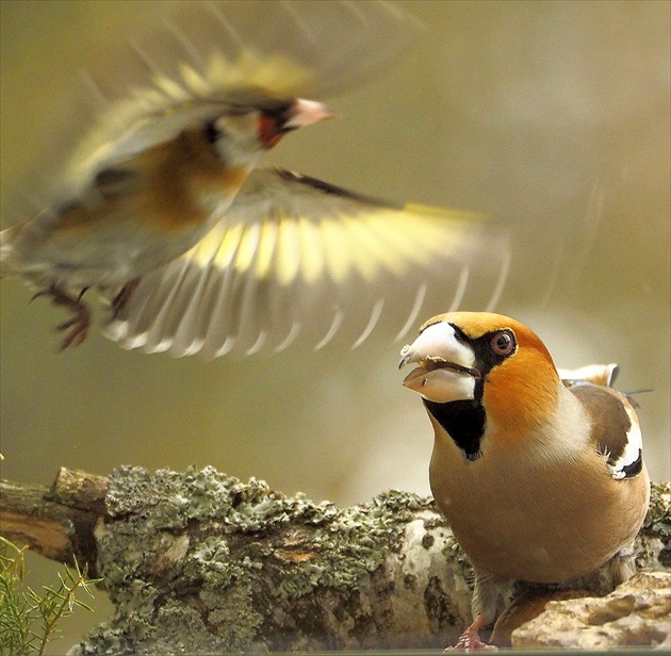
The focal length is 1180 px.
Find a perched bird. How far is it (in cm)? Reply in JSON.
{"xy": [525, 456], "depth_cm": 35.5}
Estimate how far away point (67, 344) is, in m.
0.416
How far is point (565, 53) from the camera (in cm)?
47.6
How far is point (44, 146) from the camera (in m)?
0.354
